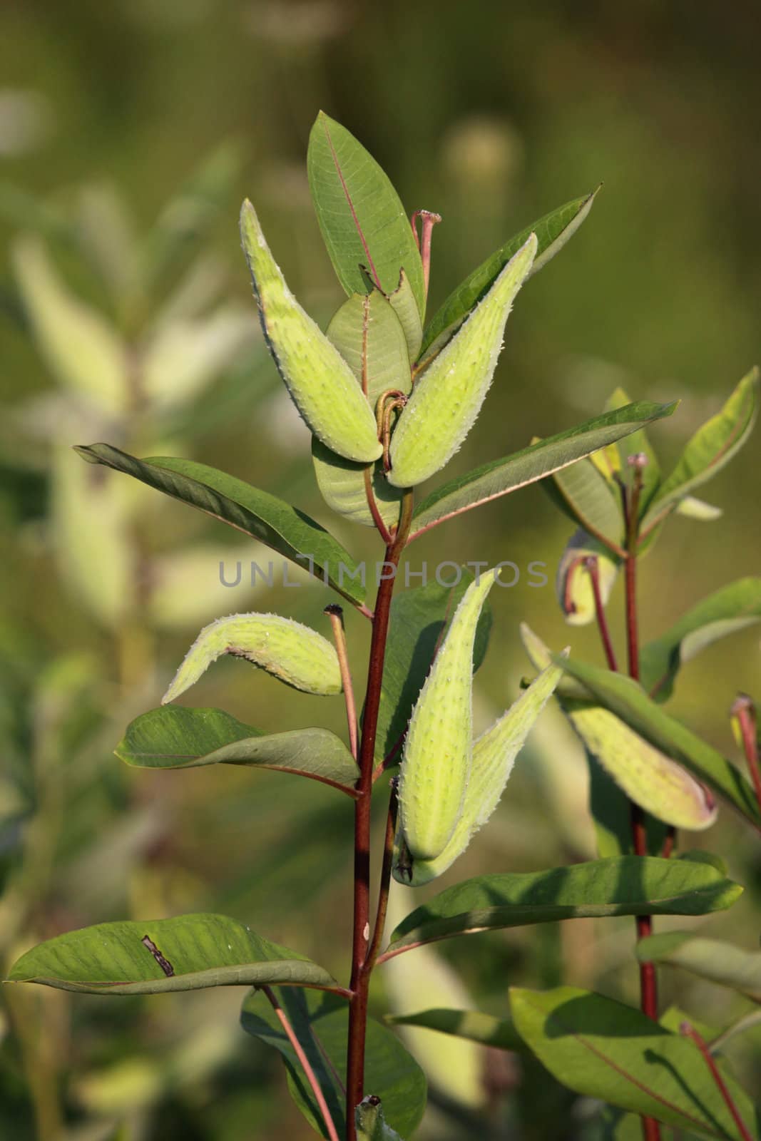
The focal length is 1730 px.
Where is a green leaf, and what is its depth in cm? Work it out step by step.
Location: (570, 897)
Endpoints: (391, 935), (734, 883)
Size in pixels = √((734 - 391)² + (935 - 883)²) = 347 px
Actual size ≈ 11.5 cm
Depth = focal length · actual size / size in pixels = 1730 · 11.5 / 347 = 57.3 cm
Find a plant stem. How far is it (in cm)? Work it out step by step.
Location: (364, 824)
Endpoints: (350, 1139), (410, 490)
Size in pixels = √((410 - 350)² + (1139 - 490)²) = 652 px
Actual size ≈ 22.0 cm
Depth = focal length · actual size / size in pixels = 1730 · 22.0 / 652 = 58.4 cm
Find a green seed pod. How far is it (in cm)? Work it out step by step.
Location: (441, 735)
Endpoints: (418, 858), (484, 575)
Size in pixels = √((484 - 418)² + (858 - 575)²) = 291 px
Actual size ≈ 9.4 cm
Depth = focal length · actual size / size in pixels = 1730 · 9.4 / 291 = 55.9 cm
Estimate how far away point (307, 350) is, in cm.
55.2
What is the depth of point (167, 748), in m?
0.55
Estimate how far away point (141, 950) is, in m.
0.56
